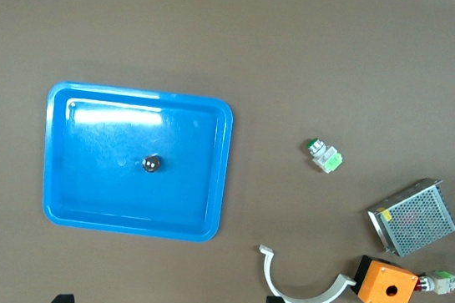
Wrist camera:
Q: Could you tell me the width of the blue tray (inches)? Return JSON.
A: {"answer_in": 13.2}
